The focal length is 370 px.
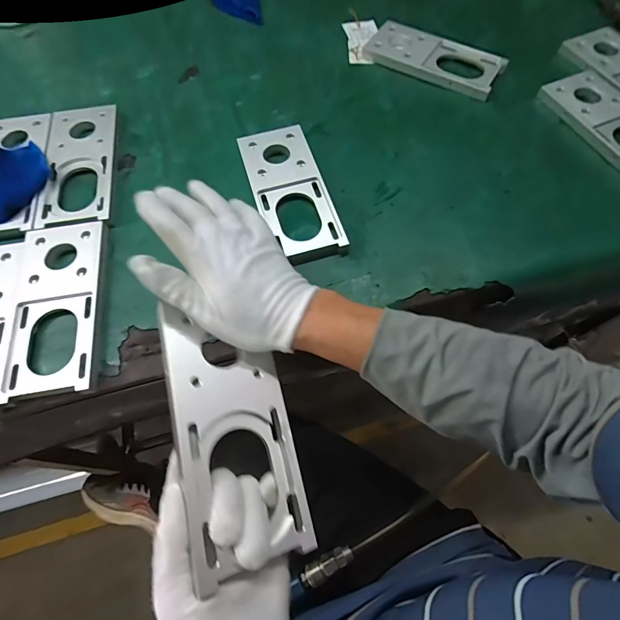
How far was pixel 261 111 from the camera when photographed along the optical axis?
510 mm

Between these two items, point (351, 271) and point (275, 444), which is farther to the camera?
point (351, 271)

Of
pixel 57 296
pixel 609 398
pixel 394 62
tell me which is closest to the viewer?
pixel 609 398

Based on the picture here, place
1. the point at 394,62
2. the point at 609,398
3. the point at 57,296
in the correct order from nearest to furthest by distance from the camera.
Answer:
the point at 609,398
the point at 57,296
the point at 394,62

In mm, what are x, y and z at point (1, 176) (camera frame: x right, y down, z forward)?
(-354, -153, 427)

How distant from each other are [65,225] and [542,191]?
1.814ft

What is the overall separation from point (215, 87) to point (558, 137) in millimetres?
473

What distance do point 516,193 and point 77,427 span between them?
61.1 cm

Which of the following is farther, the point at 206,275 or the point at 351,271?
the point at 351,271

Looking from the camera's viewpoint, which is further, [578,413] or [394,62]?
[394,62]

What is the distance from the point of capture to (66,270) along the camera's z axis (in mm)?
399

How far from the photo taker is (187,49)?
0.55 metres

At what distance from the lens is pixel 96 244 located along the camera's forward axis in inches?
16.23

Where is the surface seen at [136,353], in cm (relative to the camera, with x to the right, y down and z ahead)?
(-17.5, 4.4, 37.5)

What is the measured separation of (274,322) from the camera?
28.9 centimetres

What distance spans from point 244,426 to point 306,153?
1.113 feet

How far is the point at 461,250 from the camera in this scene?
42.1cm

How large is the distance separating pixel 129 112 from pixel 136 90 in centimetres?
4.3

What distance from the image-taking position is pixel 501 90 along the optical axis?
509 millimetres

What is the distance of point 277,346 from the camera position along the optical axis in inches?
11.50

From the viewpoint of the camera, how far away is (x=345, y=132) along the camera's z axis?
490 mm

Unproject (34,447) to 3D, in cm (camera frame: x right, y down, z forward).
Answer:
(-34.4, 17.1, 46.6)

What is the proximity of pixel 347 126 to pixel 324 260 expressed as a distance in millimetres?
206
